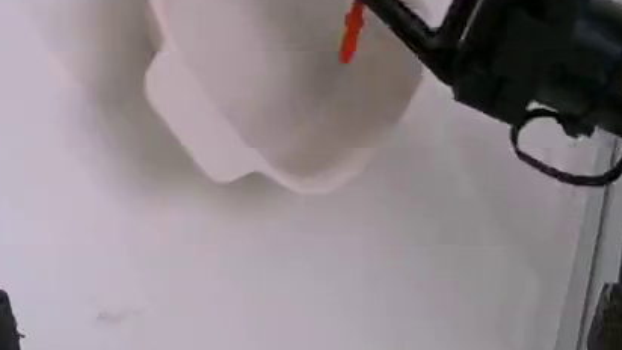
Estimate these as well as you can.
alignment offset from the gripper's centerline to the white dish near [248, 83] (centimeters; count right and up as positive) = [-2.9, -5.5]
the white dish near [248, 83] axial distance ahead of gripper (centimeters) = 21.5
